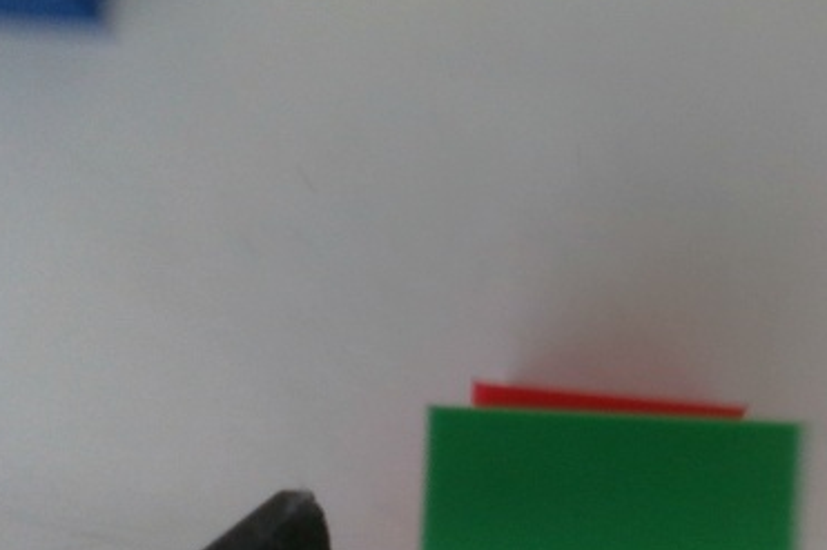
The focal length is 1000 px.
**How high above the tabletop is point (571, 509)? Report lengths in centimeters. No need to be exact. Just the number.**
9

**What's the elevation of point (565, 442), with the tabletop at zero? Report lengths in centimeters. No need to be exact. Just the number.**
9

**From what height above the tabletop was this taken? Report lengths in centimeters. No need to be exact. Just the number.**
24

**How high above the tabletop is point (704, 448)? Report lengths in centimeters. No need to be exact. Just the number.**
9

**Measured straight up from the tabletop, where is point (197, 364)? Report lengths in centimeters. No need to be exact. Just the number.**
0

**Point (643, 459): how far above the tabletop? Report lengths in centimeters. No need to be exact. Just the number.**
9

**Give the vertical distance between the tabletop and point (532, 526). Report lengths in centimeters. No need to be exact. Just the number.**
9

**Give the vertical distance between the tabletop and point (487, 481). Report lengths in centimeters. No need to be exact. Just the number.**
9

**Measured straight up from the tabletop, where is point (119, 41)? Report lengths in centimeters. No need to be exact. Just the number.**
0

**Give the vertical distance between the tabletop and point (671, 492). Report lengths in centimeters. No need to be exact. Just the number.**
9

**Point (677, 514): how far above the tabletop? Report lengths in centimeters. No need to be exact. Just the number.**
9

